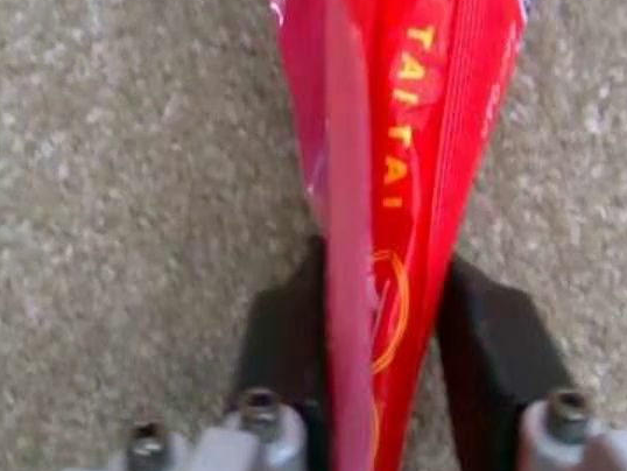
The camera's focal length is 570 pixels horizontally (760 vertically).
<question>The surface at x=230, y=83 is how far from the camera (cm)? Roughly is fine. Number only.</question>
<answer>13</answer>
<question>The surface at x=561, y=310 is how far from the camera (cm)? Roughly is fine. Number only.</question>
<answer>12</answer>
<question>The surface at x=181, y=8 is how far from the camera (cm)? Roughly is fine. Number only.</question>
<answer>14</answer>
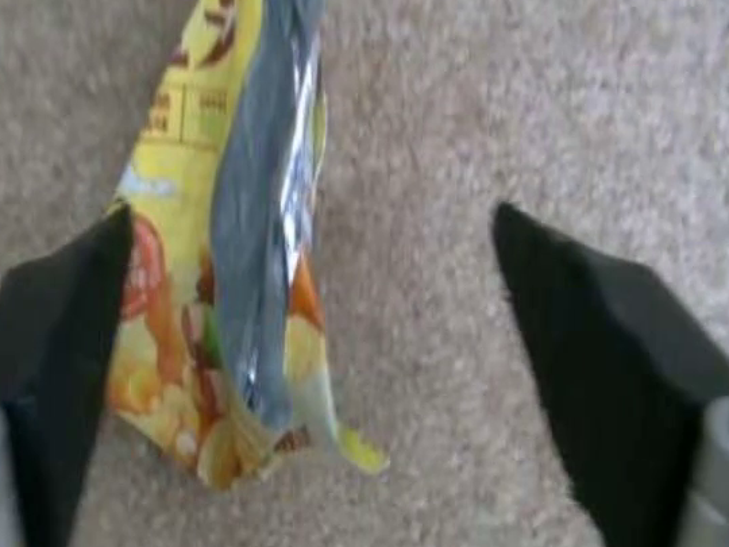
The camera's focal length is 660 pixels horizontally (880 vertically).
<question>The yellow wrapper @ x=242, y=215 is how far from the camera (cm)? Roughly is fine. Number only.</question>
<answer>12</answer>
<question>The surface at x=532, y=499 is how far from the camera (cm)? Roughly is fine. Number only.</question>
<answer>17</answer>
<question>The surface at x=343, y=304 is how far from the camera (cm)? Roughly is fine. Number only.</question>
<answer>16</answer>
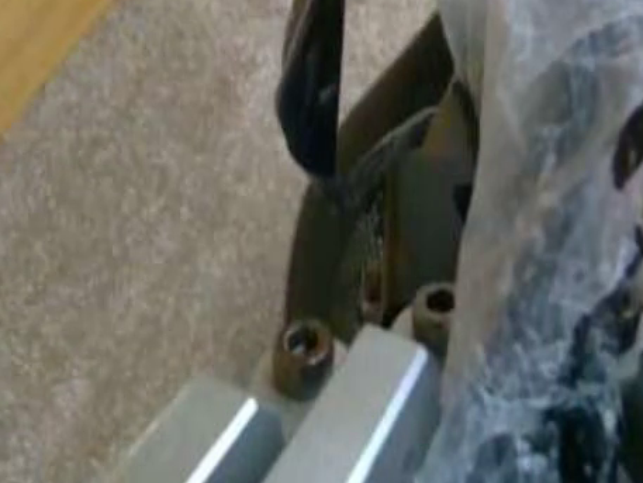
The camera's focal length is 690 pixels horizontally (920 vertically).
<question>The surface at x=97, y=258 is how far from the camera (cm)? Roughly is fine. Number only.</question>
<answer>44</answer>
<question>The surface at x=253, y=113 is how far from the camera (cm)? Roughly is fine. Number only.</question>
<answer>50</answer>
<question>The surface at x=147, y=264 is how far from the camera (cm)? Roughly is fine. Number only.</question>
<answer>45</answer>
